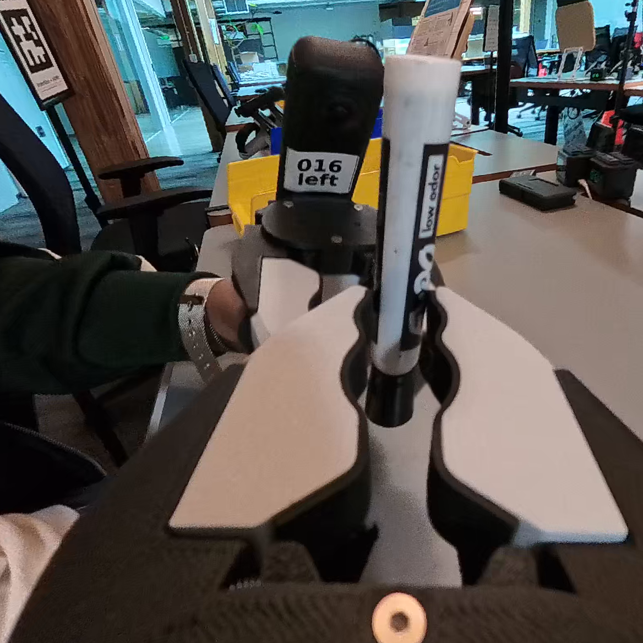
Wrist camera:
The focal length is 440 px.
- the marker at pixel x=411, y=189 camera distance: 11.0cm
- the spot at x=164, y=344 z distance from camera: 33.0cm
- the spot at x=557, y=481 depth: 6.6cm
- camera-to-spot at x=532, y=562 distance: 5.6cm
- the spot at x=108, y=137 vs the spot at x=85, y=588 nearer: the spot at x=85, y=588
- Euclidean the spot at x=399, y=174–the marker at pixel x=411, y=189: 0.5cm
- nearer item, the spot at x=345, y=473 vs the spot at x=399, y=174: the spot at x=345, y=473
